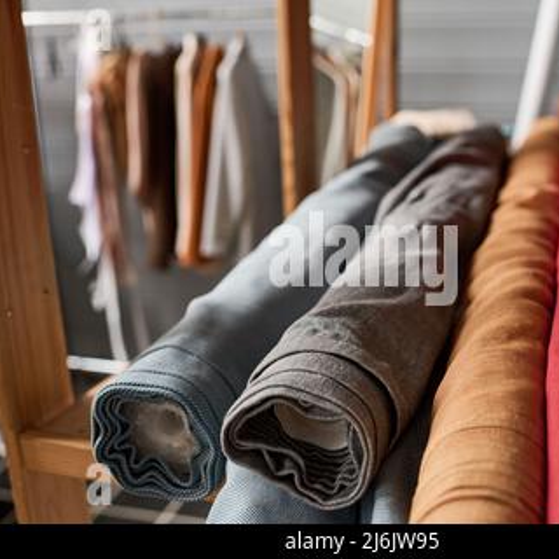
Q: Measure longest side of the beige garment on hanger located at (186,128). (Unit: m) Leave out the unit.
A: 0.64
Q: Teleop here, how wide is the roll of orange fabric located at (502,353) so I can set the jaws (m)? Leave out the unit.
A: 0.13
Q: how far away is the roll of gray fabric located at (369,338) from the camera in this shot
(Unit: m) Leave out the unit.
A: 1.85
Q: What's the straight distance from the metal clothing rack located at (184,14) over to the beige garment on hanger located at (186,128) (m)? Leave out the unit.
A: 0.38
